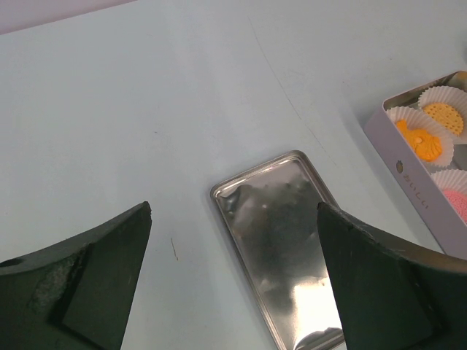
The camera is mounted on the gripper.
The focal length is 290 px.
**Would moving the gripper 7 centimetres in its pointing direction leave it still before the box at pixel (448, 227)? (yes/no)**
No.

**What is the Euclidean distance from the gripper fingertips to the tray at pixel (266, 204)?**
16.8 centimetres.

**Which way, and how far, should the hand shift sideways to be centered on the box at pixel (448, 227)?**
Right: 20.6 centimetres.

